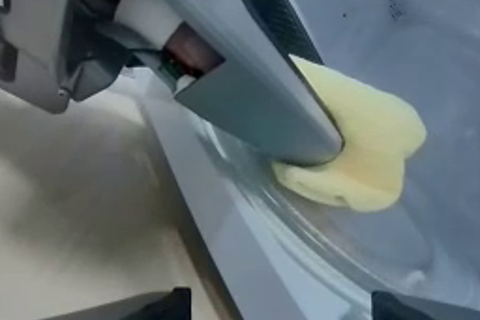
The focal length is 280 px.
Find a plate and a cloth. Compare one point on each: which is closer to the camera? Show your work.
Plate: pixel (428, 219), depth ≈ 25.1 cm
Cloth: pixel (357, 152), depth ≈ 13.5 cm
Comparison: 13.5 < 25.1
Closer to the camera: cloth
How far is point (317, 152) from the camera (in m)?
0.131
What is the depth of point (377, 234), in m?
0.167
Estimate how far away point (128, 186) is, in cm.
15.3
